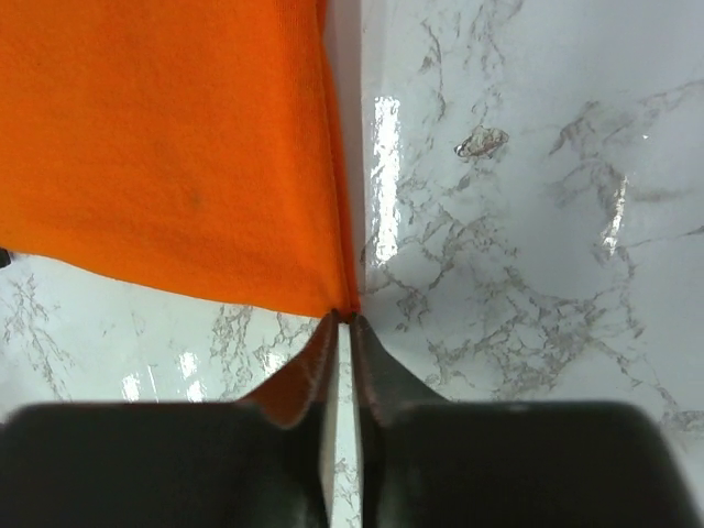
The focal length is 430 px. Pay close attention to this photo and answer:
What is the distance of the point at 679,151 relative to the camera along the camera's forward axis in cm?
9.6

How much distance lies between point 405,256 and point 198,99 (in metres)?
0.083

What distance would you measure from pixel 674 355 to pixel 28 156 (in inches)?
9.41

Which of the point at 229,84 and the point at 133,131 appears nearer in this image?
the point at 229,84

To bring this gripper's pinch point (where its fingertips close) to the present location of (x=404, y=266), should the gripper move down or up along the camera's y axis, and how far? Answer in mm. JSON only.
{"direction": "up", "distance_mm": 20}

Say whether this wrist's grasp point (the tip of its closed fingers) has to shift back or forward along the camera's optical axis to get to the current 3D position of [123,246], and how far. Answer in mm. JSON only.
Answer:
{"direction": "forward", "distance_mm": 26}

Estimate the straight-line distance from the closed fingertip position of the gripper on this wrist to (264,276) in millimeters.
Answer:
33

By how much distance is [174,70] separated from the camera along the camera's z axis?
5.37 inches

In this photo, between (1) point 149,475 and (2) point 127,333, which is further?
(2) point 127,333

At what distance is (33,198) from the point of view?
18.5 cm

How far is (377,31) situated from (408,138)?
2.9 cm

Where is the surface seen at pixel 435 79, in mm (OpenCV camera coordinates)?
(22, -49, 113)

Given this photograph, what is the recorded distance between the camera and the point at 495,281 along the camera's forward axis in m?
0.126

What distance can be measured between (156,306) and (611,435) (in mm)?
201

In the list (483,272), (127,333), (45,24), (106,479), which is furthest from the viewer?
(127,333)

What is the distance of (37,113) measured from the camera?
0.166 meters

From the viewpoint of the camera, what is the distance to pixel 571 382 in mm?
127

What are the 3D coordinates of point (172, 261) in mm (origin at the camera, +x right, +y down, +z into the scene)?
(-69, -1, 167)

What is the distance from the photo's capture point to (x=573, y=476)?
3.0 centimetres

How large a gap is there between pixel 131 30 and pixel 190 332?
0.399ft

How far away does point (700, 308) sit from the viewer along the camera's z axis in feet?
0.346

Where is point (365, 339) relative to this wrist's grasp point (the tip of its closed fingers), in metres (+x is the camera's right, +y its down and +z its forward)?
(0.006, 0.000, -0.031)

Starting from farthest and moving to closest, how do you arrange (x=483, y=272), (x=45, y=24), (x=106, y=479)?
(x=45, y=24)
(x=483, y=272)
(x=106, y=479)

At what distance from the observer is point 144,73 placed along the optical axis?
0.141 meters

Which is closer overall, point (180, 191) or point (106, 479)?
point (106, 479)

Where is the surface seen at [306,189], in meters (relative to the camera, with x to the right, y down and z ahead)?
(-0.014, -0.024, 0.135)
